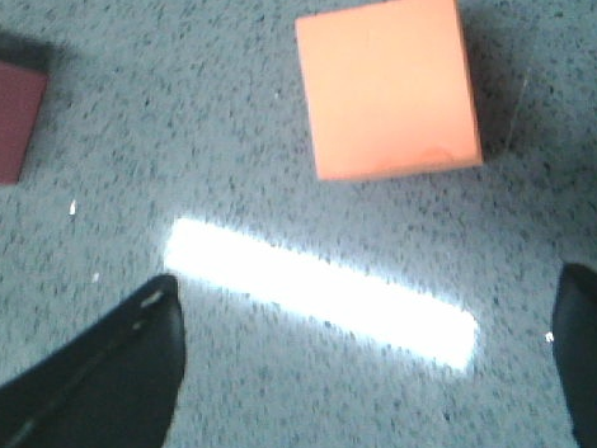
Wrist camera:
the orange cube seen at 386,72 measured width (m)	0.059
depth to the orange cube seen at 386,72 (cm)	22.5
